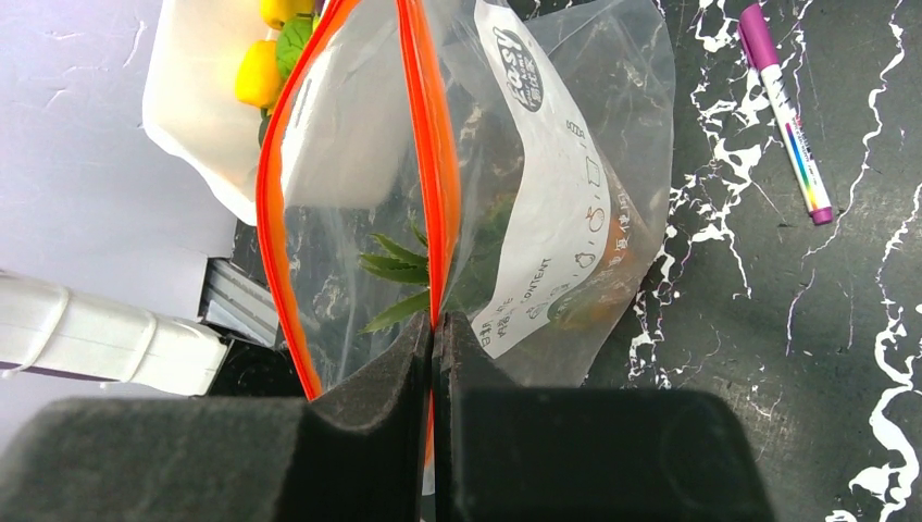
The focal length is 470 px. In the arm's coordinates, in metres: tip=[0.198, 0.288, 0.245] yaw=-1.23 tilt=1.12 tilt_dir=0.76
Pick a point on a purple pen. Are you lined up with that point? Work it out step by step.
Purple pen: pixel (754, 27)
Spot straight below the gripper: (654, 311)
Error right in the picture ≈ 0.071 m
Error up in the picture ≈ 0.175 m
Picture right, in the arm's axes = (cos(yaw), sin(yaw)) = (cos(-1.23), sin(-1.23)) = (0.334, -0.942)
Picture up, in the arm's axes = (-sin(yaw), cos(yaw)) = (0.942, 0.334)
Move = error right × picture right + error up × picture up = 0.071 × (0.334, -0.942) + 0.175 × (0.942, 0.334) = (0.189, -0.008) m
Goal = tip + move = (0.198, 0.288) + (0.189, -0.008) = (0.387, 0.280) m
Length of the move = √(0.189² + (-0.008)²) = 0.189 m
Lined up (within 0.02 m)? 0.189 ≥ 0.02, so no
